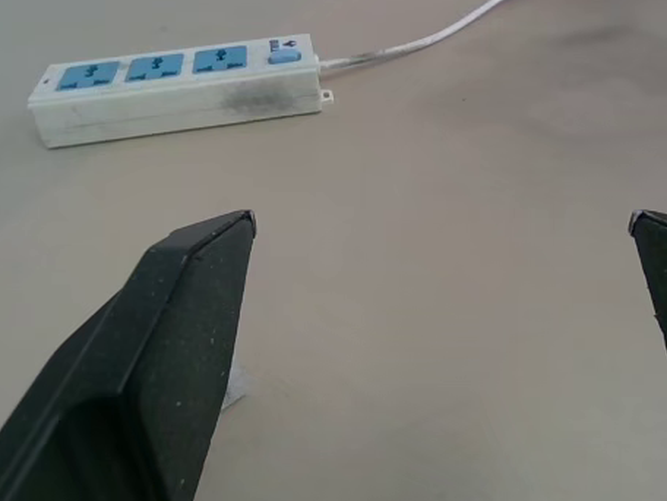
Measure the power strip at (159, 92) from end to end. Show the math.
Real size ~ 16.7 cm
Edge pixels: (30, 109), (317, 72)
Size in the image = sqrt((317 - 30)**2 + (109 - 72)**2) = 289 px
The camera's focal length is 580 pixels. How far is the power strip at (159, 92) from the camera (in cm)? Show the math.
Depth = focal length * real size / size in the image = 580 * 16.7 / 289 = 33.5 cm
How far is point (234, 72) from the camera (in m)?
0.350
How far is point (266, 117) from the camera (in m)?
0.361
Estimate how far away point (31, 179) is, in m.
0.323
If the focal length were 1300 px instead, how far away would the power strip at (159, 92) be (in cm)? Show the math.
Depth = focal length * real size / size in the image = 1300 * 16.7 / 289 = 75.1 cm
